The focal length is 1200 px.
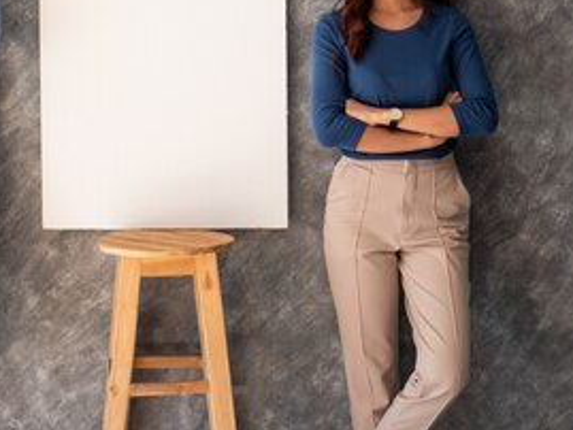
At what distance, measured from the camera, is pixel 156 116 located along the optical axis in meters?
3.60

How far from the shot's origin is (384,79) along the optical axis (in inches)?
137

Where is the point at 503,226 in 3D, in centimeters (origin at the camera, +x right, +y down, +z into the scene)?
(66, 3, 378)

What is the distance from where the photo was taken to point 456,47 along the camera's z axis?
11.5 feet

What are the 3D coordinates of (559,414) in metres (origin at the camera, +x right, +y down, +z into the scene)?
(0.83, 0.61, 3.86)

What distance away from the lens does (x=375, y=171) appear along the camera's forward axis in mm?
3466

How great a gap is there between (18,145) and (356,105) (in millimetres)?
1029

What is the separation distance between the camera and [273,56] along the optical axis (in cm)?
362

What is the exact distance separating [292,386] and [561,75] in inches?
49.2

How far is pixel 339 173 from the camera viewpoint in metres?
3.55

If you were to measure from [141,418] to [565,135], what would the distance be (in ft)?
5.13

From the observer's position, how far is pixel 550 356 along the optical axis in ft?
12.6

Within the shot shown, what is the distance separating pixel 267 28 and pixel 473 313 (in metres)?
1.09

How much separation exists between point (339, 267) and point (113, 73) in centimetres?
89

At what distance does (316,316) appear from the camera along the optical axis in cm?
375

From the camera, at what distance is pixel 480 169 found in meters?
3.75

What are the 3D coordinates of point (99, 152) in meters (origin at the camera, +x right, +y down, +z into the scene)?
(-0.57, -0.19, 3.60)

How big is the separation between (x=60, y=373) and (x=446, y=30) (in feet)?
5.11
